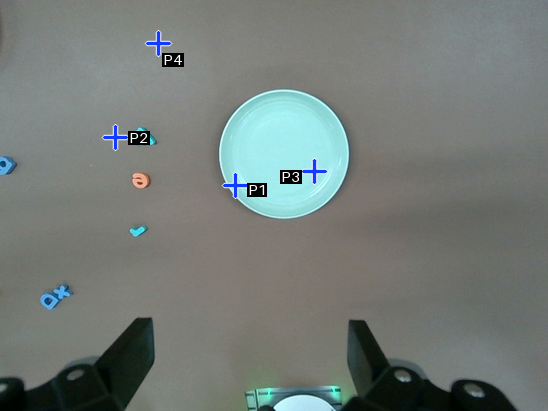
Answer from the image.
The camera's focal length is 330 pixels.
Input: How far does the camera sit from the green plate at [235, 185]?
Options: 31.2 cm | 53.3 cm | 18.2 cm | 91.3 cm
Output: 53.3 cm
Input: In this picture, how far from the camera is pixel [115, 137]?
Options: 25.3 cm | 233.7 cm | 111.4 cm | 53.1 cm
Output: 53.1 cm
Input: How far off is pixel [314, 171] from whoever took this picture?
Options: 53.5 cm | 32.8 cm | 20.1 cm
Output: 53.5 cm
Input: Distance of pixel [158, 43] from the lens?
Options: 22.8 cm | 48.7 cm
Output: 48.7 cm
